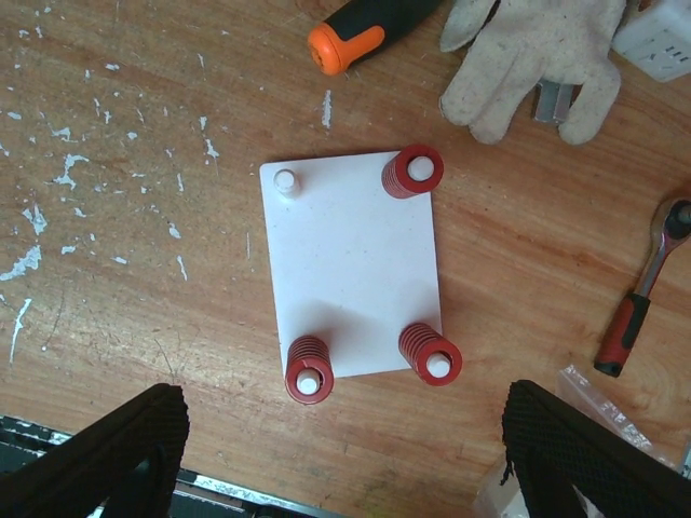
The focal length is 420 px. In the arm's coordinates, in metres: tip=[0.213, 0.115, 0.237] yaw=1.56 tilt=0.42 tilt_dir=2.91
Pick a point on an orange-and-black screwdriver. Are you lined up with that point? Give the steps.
Orange-and-black screwdriver: pixel (363, 27)
Where the gripper would land: (321, 287)
Gap right in the picture: about 0.028 m
Gap up in the picture: about 0.172 m
Picture right, in the arm's axes = (cos(yaw), sin(yaw)) = (cos(1.56), sin(1.56)) = (0.011, 1.000)
Picture up, in the arm's axes = (-sin(yaw), cos(yaw)) = (-1.000, 0.011)
Move = gap right * picture right + gap up * picture up = 0.028 * (0.011, 1.000) + 0.172 * (-1.000, 0.011) = (-0.172, 0.030) m
New position = tip + move = (0.213, 0.115) + (-0.172, 0.030) = (0.041, 0.145) m
Length of the move = sqrt((-0.172)^2 + 0.030^2) = 0.175 m
Lined up (within 0.02 m)? 0.175 >= 0.02, so no
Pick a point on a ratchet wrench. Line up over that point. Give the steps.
Ratchet wrench: pixel (671, 229)
Where the gripper would land: (321, 287)
Gap right in the picture: about 0.273 m
Gap up in the picture: about 0.040 m
Picture right, in the arm's axes = (cos(yaw), sin(yaw)) = (cos(1.56), sin(1.56)) = (0.011, 1.000)
Picture up, in the arm's axes = (-sin(yaw), cos(yaw)) = (-1.000, 0.011)
Move = gap right * picture right + gap up * picture up = 0.273 * (0.011, 1.000) + 0.040 * (-1.000, 0.011) = (-0.037, 0.273) m
New position = tip + move = (0.213, 0.115) + (-0.037, 0.273) = (0.176, 0.388) m
Length of the move = sqrt((-0.037)^2 + 0.273^2) = 0.275 m
Already lined up (within 0.02 m)? 0.275 >= 0.02, so no
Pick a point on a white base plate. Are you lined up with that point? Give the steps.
White base plate: pixel (353, 254)
Where the gripper would land: (321, 287)
Gap right in the picture: about 0.024 m
Gap up in the picture: about 0.023 m
Picture right, in the arm's axes = (cos(yaw), sin(yaw)) = (cos(1.56), sin(1.56)) = (0.011, 1.000)
Picture up, in the arm's axes = (-sin(yaw), cos(yaw)) = (-1.000, 0.011)
Move = gap right * picture right + gap up * picture up = 0.024 * (0.011, 1.000) + 0.023 * (-1.000, 0.011) = (-0.023, 0.024) m
New position = tip + move = (0.213, 0.115) + (-0.023, 0.024) = (0.190, 0.139) m
Length of the move = sqrt((-0.023)^2 + 0.024^2) = 0.033 m
Lined up (within 0.02 m)? 0.033 >= 0.02, so no
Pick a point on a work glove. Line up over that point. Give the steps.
Work glove: pixel (555, 40)
Where the gripper would land: (321, 287)
Gap right in the picture: about 0.155 m
Gap up in the picture: about 0.165 m
Picture right, in the arm's axes = (cos(yaw), sin(yaw)) = (cos(1.56), sin(1.56)) = (0.011, 1.000)
Picture up, in the arm's axes = (-sin(yaw), cos(yaw)) = (-1.000, 0.011)
Move = gap right * picture right + gap up * picture up = 0.155 * (0.011, 1.000) + 0.165 * (-1.000, 0.011) = (-0.163, 0.157) m
New position = tip + move = (0.213, 0.115) + (-0.163, 0.157) = (0.050, 0.272) m
Length of the move = sqrt((-0.163)^2 + 0.157^2) = 0.226 m
Already lined up (within 0.02 m)? 0.226 >= 0.02, so no
